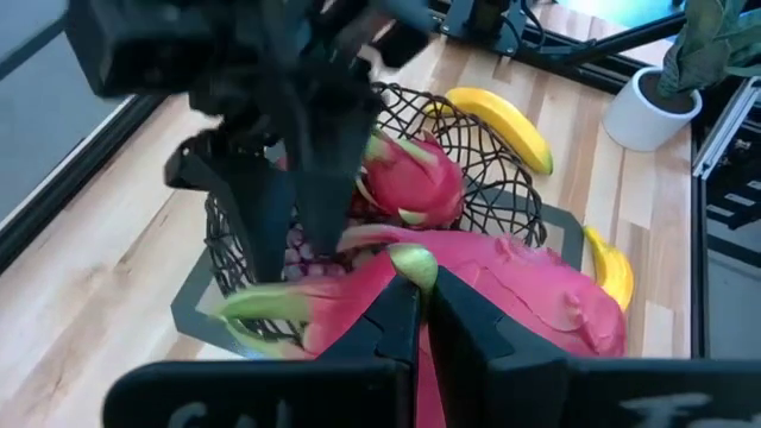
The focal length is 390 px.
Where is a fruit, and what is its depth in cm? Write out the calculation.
Location: (614, 274)
Endpoints: (596, 271), (628, 262)
Apparent size = sqrt((628 - 596)^2 + (271 - 262)^2) = 33 px
True size ≈ 3.6 cm
Distance from the camera = focal length * true size / apparent size = 390 * 3.6 / 33 = 42.5 cm
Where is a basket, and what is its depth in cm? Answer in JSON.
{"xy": [488, 212], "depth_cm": 44.1}
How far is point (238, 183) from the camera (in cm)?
22.1
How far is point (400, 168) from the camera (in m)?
0.38
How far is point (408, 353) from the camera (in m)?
0.06
